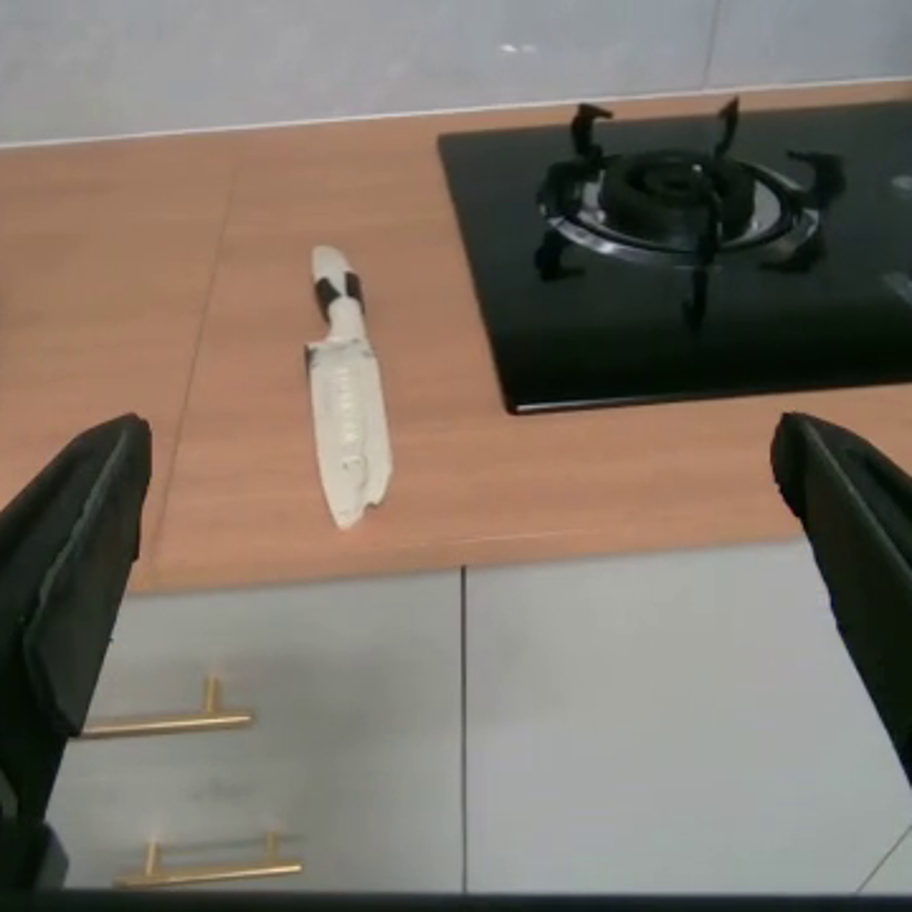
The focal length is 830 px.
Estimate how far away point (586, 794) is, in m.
0.628
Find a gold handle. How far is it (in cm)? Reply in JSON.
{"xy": [272, 865], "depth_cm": 66.5}
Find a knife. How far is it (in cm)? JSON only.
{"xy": [345, 378], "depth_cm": 47.6}
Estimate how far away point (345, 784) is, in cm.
58.0
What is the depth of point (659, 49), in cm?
80.8
